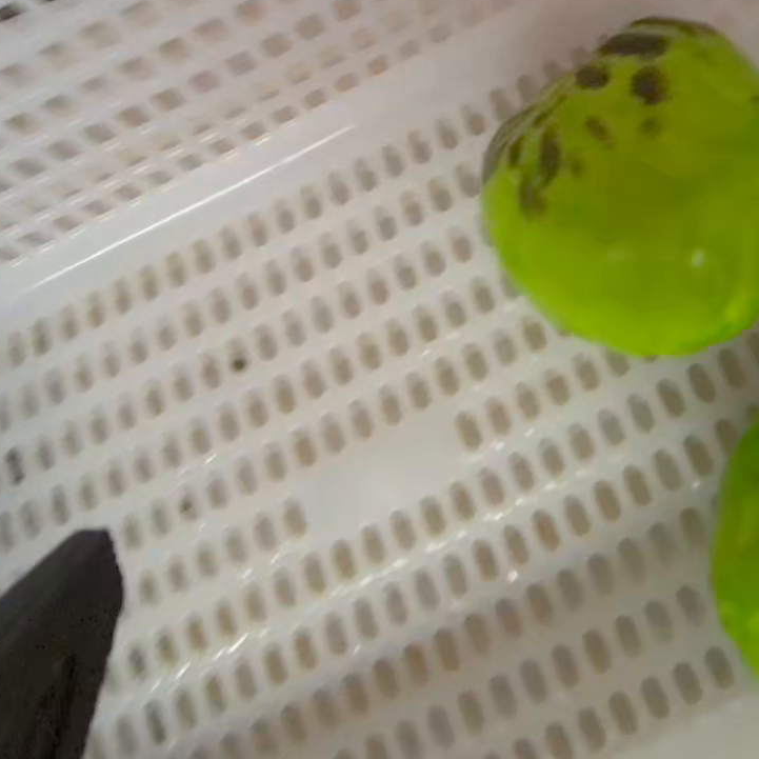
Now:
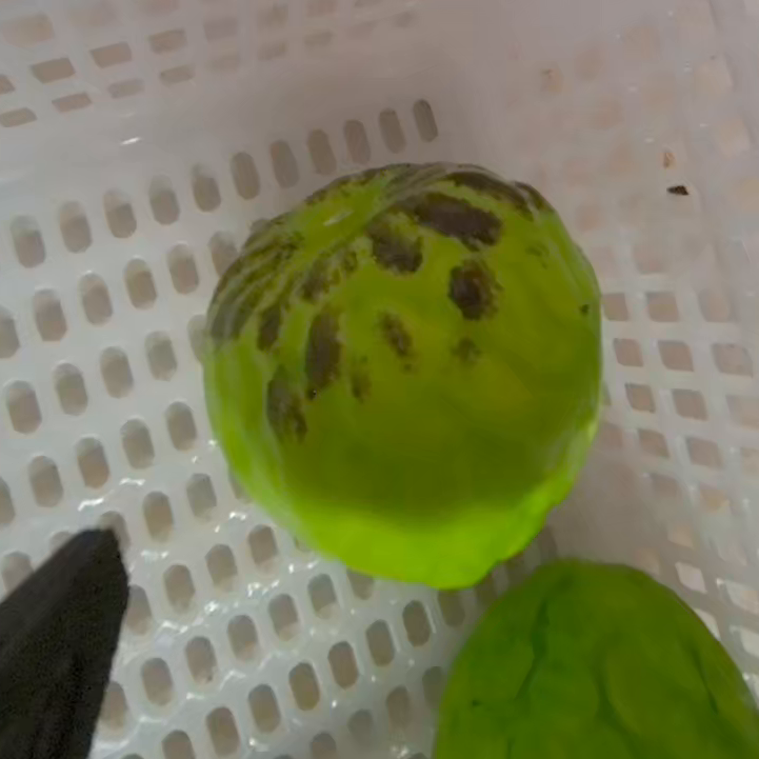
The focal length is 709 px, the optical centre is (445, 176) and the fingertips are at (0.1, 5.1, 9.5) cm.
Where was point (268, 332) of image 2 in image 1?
[514, 157]
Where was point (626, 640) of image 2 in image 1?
out of view
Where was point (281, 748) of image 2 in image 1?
[594, 549]
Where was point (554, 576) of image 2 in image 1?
out of view
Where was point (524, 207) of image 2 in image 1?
[691, 31]
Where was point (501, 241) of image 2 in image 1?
[670, 51]
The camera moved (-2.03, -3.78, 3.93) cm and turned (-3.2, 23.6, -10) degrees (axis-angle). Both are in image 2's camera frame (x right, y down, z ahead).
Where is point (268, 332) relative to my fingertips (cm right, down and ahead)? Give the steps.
Match in image 1: (514, 157)
Lens distortion: small
With the camera's turn undone = (514, 157) rotated by (3.2, -23.6, 10) degrees = (221, 101)
Disparity in y = 101 - 332 = -231 px
Pixels from centre = 101 - 176 = -75 px
Depth = (focal length × move down - pixels from centre × move ahead) / disparity = (709 × (-3.78) - (-75) × 3.93) / (-231) = (-2680.02 - (-294.75)) / (-231) = -2385.27 / (-231) = 10.3 cm
Right of the camera ≈ -2.6 cm
Down from the camera ≈ 2.1 cm
From the fingertips = (right, down, depth) - fingertips = (-2.6, 2.1, 10.3) - (0.1, 5.1, 9.5) = (-2.7, -3.0, 0.8) cm
If I closed now, would that point be between the fingertips? no
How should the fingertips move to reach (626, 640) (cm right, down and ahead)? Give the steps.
Match in image 1: out of view, so can't triangulate
Estimated depth ≈ 13.9 cm
Right of the camera ≈ 3.6 cm
Down from the camera ≈ 8.5 cm
From the fingertips = (right, down, depth) - fingertips = (3.6, 8.5, 13.9) - (0.1, 5.1, 9.5) = (3.5, 3.4, 4.4) cm
If I closed now, would that point be between the fingertips? no
